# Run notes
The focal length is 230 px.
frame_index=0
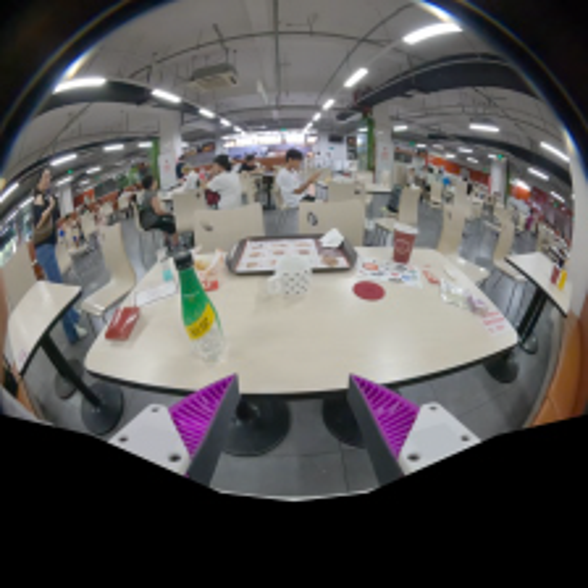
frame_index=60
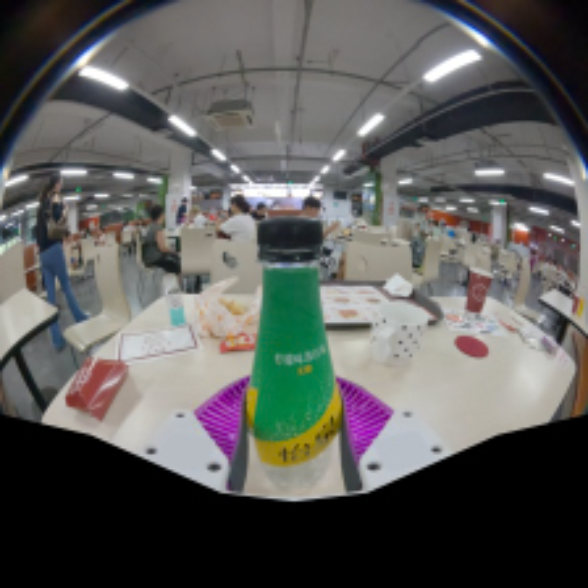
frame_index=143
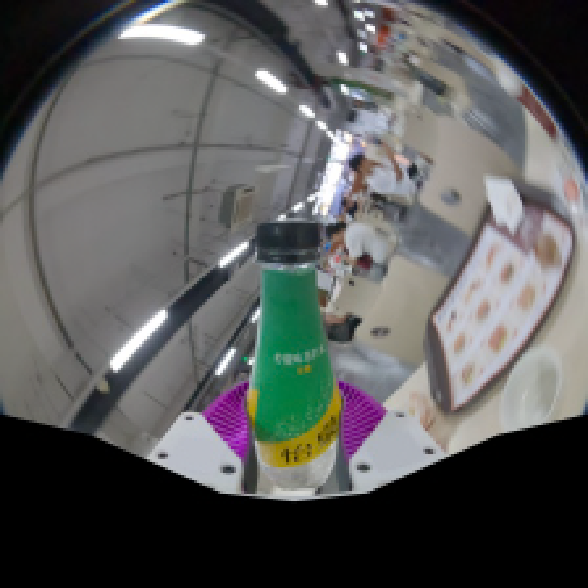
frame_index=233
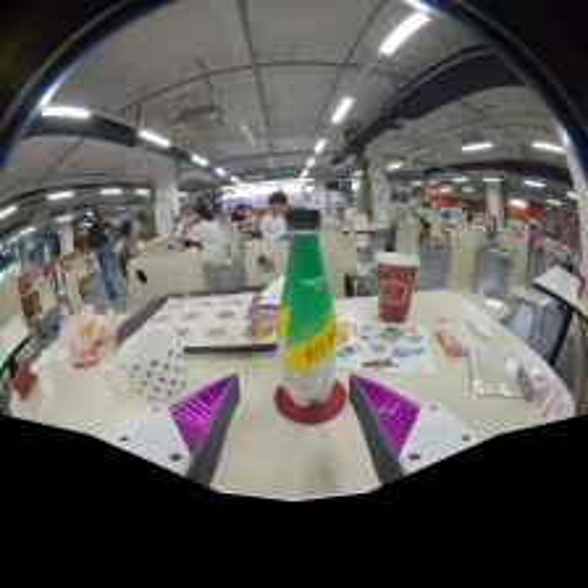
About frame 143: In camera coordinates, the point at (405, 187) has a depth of 191.3 centimetres.
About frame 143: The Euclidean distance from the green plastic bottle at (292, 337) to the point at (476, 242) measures 51.1 centimetres.
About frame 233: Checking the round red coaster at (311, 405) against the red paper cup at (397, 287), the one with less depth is the round red coaster.
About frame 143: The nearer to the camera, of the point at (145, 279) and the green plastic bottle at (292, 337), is the green plastic bottle at (292, 337).
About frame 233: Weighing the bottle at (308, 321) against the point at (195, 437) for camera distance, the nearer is the point at (195, 437).
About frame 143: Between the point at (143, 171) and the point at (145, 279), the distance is 175.9 centimetres.
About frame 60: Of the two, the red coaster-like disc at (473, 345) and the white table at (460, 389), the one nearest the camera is the white table.
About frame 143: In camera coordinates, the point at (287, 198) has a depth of 699.4 centimetres.
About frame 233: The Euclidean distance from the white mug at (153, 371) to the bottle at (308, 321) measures 18.8 centimetres.
